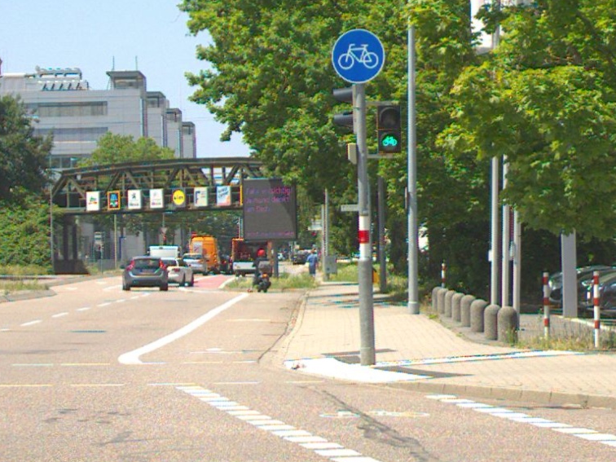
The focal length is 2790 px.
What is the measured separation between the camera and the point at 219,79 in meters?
66.8

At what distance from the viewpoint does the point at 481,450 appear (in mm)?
18379

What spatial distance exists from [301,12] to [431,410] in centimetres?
3934

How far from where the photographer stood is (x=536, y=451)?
18.2 metres

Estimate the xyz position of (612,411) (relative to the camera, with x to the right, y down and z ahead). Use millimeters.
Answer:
(2492, 1464, 22857)

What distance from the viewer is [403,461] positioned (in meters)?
17.4

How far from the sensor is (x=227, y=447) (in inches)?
747

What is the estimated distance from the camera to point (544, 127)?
3267 cm

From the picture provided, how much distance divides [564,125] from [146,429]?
1176 centimetres

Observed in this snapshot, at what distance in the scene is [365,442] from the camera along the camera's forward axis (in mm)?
18973

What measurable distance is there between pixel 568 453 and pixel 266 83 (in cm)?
4805

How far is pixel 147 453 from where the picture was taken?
1846 cm

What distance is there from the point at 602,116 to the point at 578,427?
34.1ft

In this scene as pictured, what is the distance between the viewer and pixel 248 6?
77055 millimetres

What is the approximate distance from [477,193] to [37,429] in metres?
34.2

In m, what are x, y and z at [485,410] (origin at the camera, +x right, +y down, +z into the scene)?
(1.46, 1.46, 22.96)

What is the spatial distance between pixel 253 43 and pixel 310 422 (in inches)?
1640

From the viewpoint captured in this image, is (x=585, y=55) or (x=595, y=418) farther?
(x=585, y=55)

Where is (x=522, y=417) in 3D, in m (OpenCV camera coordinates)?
(1.68, 1.45, 21.80)
